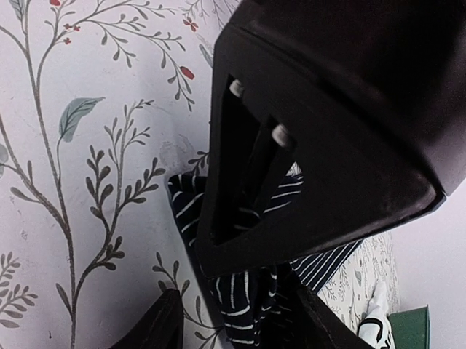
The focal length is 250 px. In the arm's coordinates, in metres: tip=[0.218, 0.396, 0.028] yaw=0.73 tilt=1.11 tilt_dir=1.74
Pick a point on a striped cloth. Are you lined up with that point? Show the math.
Striped cloth: at (251, 298)
Going straight down, the gripper lands at: (237, 299)
Error right in the image ≈ -0.009 m (as if seen from straight overhead; perspective puts the point's pixel right of the landing spot)
Error up in the image ≈ 0.002 m
Image right, in the arm's axes = (cos(yaw), sin(yaw)) = (cos(0.73), sin(0.73)) = (0.745, 0.667)
Image up, in the arm's axes = (-sin(yaw), cos(yaw)) = (-0.667, 0.745)
Move = error right · image right + error up · image up = -0.009 · (0.745, 0.667) + 0.002 · (-0.667, 0.745) = (-0.008, -0.005) m
Target = tip + move = (0.218, 0.396) + (-0.008, -0.005) = (0.210, 0.391) m
Length of the move = √((-0.008)² + (-0.005)²) = 0.009 m
Lined up (within 0.02 m)? 0.009 < 0.02, so yes
